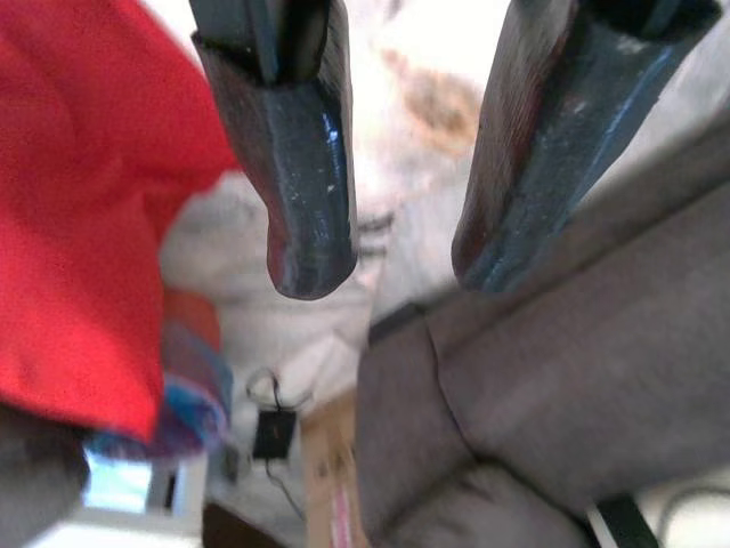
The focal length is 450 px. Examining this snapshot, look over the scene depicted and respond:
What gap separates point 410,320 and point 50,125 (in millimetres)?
700

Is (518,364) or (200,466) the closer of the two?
(518,364)

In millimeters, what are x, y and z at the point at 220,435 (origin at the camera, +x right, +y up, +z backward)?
(-266, -282, -812)

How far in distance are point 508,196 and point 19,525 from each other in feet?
1.651

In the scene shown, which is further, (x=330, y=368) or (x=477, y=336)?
(x=330, y=368)

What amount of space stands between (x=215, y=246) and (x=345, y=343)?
1.276 feet

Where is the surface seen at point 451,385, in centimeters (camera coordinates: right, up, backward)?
(14.4, -18.2, -77.5)

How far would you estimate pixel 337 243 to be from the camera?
0.078m

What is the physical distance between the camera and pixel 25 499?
0.378 meters

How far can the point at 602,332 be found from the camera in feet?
2.116

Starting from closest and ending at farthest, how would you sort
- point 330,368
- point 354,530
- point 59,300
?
1. point 59,300
2. point 354,530
3. point 330,368

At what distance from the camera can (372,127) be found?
0.765 m

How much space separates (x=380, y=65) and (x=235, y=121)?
72.2cm

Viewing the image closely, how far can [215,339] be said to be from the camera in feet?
2.938

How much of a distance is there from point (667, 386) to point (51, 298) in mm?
742

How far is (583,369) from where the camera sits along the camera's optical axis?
2.113ft

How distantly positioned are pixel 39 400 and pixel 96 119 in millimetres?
344

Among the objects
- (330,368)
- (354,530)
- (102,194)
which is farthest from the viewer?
(330,368)

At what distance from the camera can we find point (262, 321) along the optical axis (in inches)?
39.56

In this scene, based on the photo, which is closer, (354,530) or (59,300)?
(59,300)

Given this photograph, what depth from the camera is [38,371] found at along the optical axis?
1.233ft

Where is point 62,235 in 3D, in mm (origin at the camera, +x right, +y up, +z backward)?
(-263, 38, -382)

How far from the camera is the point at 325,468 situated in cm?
108.3
